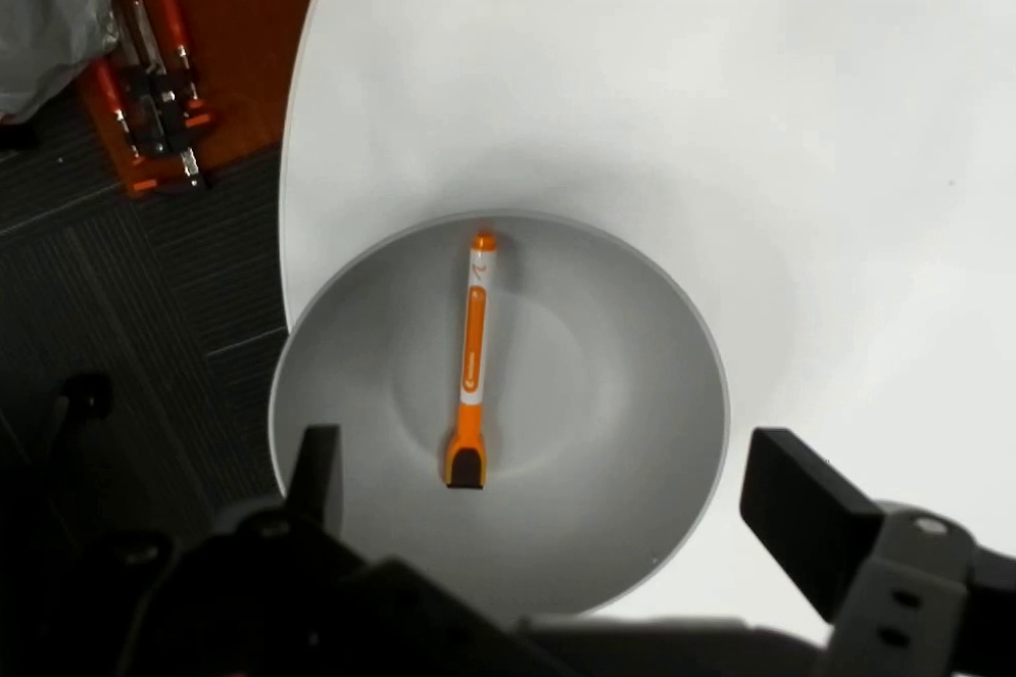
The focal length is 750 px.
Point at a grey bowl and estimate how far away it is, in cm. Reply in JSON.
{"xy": [608, 389], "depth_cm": 33.6}
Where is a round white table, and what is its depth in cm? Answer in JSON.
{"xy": [824, 204], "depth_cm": 30.8}
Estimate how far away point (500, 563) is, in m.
0.333
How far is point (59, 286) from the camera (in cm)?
109.9
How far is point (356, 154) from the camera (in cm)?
30.8
